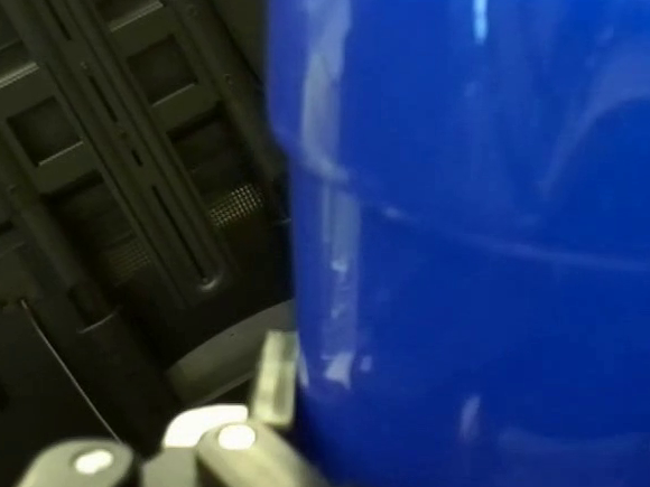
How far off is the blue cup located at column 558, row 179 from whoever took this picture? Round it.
about 0.08 meters
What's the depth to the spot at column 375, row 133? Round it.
about 0.09 meters
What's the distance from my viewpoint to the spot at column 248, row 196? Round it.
about 1.02 meters
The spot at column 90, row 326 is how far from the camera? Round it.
about 0.98 meters
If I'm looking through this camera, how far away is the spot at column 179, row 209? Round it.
about 0.97 meters
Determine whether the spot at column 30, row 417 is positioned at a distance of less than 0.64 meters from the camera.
no
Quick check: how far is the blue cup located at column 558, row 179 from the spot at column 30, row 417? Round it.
about 1.04 meters
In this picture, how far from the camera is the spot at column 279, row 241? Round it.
about 1.04 meters
